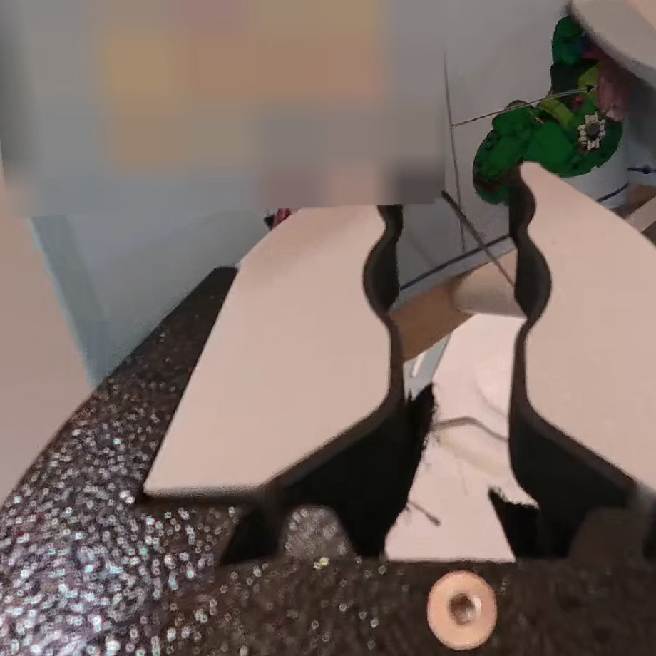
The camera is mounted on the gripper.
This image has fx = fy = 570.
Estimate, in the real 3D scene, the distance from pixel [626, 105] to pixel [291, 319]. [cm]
Roughly 15.6 cm.
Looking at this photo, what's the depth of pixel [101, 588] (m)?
0.066 m from the camera.
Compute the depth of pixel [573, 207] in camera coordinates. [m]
It's about 0.099 m away.
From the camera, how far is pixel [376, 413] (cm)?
7.5 cm or so.
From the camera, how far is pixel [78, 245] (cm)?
10.9 cm, roughly.
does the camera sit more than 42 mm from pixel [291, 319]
yes
